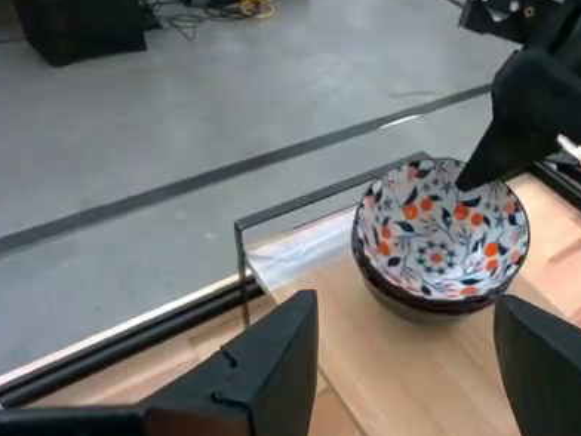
The surface at (437, 202) appears at a camera distance of 0.36 m.
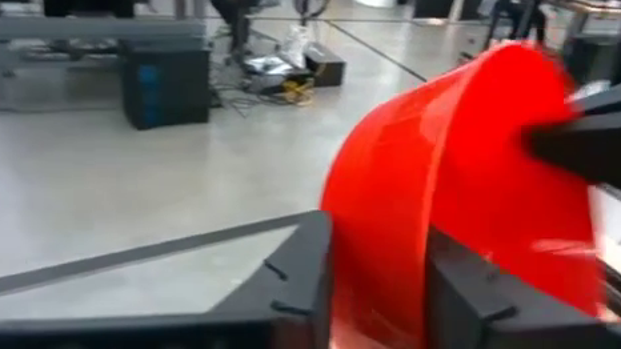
The surface at (16, 247) appears at a camera distance of 1.62 m.
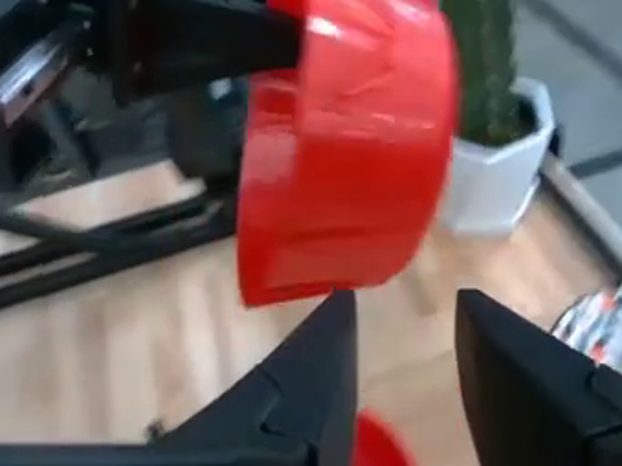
The surface at (545, 4) appears at a camera distance of 2.39 m.
